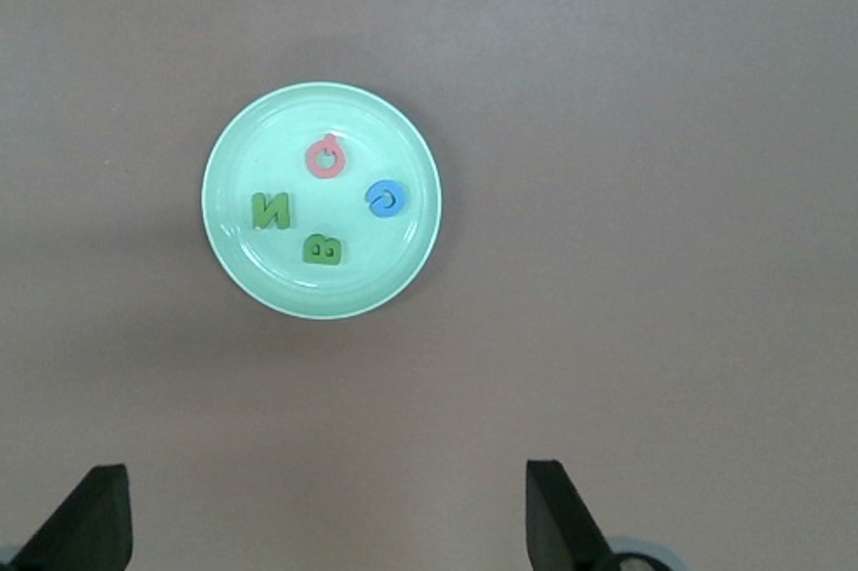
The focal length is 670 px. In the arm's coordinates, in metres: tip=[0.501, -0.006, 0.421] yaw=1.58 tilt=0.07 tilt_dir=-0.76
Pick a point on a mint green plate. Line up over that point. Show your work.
Mint green plate: pixel (320, 184)
Where the gripper would land: (378, 219)
Gap right in the picture ≈ -0.049 m
Gap up in the picture ≈ 0.030 m
Picture right, in the arm's axes = (cos(yaw), sin(yaw)) = (cos(1.58), sin(1.58)) = (-0.009, 1.000)
Picture up, in the arm's axes = (-sin(yaw), cos(yaw)) = (-1.000, -0.009)
Move = gap right × picture right + gap up × picture up = -0.049 × (-0.009, 1.000) + 0.030 × (-1.000, -0.009) = (-0.030, -0.049) m
New position = tip + move = (0.501, -0.006) + (-0.030, -0.049) = (0.471, -0.055) m
Distance to move = √((-0.030)² + (-0.049)²) = 0.057 m
Lined up to begin with (within 0.02 m)? 0.057 ≥ 0.02, so no
